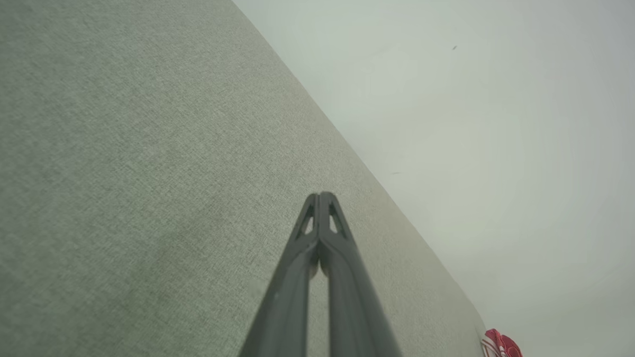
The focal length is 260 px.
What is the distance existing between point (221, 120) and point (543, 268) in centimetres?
95.1

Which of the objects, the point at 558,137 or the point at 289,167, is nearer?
the point at 289,167

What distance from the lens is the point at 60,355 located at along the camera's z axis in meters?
0.100

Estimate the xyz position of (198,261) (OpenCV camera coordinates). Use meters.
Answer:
(-0.078, 0.054, 0.163)

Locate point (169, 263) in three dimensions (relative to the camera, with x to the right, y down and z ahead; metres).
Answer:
(-0.090, 0.051, 0.150)

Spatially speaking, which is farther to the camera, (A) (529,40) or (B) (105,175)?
(A) (529,40)

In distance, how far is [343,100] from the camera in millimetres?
582

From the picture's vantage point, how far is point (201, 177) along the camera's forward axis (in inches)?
7.64

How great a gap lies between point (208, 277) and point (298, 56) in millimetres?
508

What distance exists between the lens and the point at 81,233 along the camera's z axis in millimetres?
126

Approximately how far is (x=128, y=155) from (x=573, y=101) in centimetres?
74.2

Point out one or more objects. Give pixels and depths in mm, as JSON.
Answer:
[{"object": "garment", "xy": [500, 352], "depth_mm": 458}]

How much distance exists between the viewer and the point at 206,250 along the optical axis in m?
0.170

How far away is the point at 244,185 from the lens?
0.223 meters

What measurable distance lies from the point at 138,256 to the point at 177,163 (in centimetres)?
7.2

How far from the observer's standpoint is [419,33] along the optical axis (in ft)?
1.660

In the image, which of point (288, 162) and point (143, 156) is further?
point (288, 162)

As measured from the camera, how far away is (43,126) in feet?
0.442
